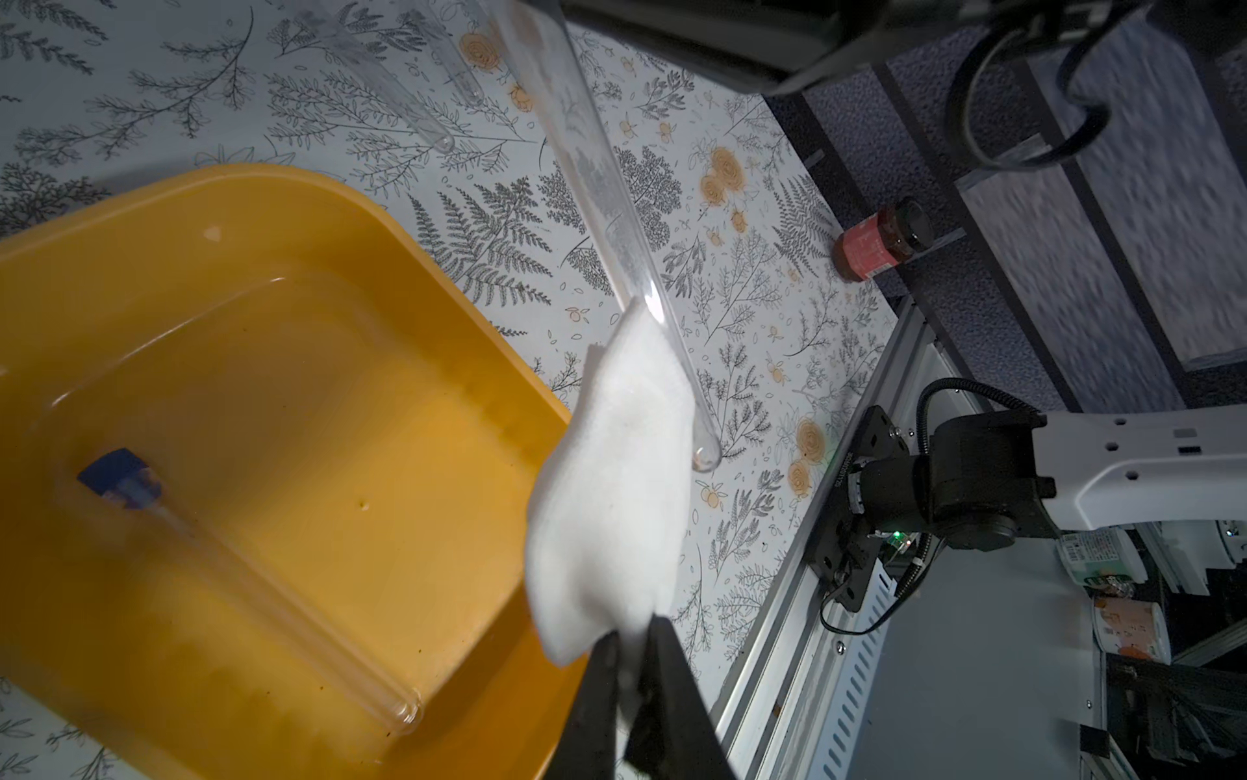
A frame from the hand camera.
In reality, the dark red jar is 2.2 inches wide.
